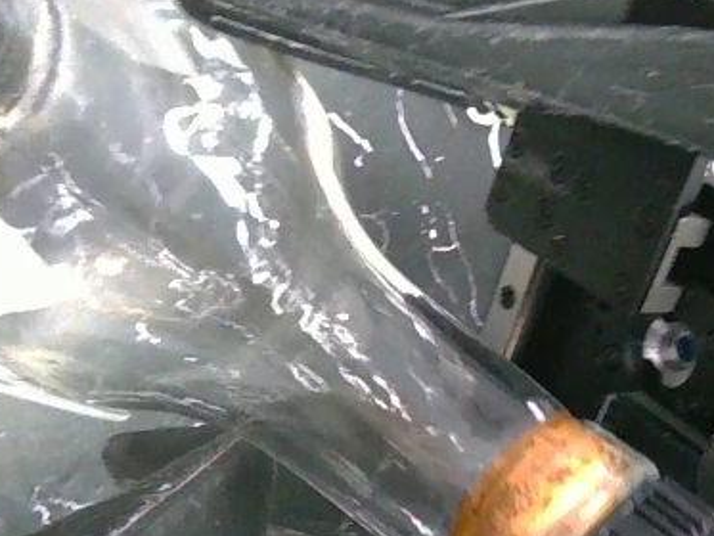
Estimate the camera's range to the wine bottle seen at <173, 255>. Measure in centimeters. No need to be exact.
I'd say 12 cm.
Range to pixel <379, 529> in centimeters? No need to be exact.
Its depth is about 13 cm.
distance camera pixel <253, 284>
Measure in centimeters. No need to be exact.
Approximately 12 cm.
how far between the wine bottle seen at <173, 255> and pixel <379, 529>
Measure in centimeters. No need to be exact.
Somewhere around 5 cm.
What is the distance between the camera and pixel <223, 186> in centimeters? No need to be exact.
About 13 cm.
What's the distance from my viewpoint to pixel <297, 184> in centimeters? No need to be exact.
13 cm from the camera.
How far from the camera would you say pixel <358, 454> is in centimeters? No need to be exact.
About 12 cm.
